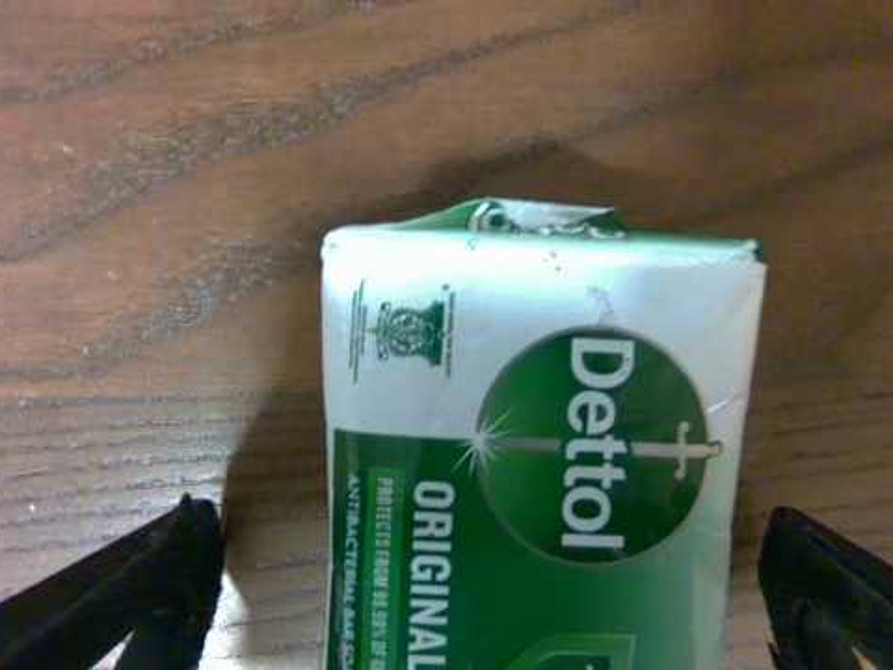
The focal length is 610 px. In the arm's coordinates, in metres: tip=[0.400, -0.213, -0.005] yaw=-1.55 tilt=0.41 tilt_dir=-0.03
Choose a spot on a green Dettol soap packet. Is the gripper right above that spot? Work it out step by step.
Green Dettol soap packet: at (542, 428)
Where the gripper would land: (488, 554)
Offset right in the picture ≈ 0.006 m
Offset up in the picture ≈ 0.025 m
Picture right, in the arm's axes = (cos(yaw), sin(yaw)) = (cos(-1.55), sin(-1.55)) = (0.021, -1.000)
Picture up, in the arm's axes = (-sin(yaw), cos(yaw)) = (1.000, 0.021)
Move = offset right · picture right + offset up · picture up = 0.006 · (0.021, -1.000) + 0.025 · (1.000, 0.021) = (0.025, -0.005) m
New position = tip + move = (0.400, -0.213) + (0.025, -0.005) = (0.425, -0.218) m
Length of the move = √(0.025² + (-0.005)²) = 0.025 m
Lined up (within 0.02 m)? 0.025 ≥ 0.02, so no
